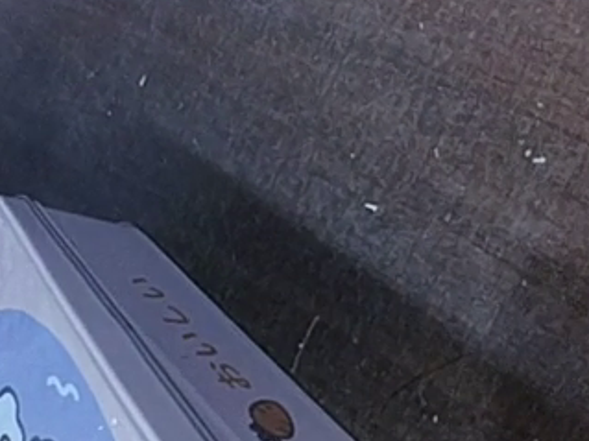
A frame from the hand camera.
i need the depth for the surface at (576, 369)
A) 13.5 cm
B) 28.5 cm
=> A)
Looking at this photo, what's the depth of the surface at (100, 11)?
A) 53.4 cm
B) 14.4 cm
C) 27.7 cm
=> C)
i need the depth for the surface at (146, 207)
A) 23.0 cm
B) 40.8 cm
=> A)
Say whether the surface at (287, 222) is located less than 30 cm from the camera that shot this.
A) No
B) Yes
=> B)
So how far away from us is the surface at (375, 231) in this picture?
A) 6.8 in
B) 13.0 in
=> A)
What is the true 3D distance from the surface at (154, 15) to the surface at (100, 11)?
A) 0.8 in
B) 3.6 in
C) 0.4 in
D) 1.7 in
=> D)
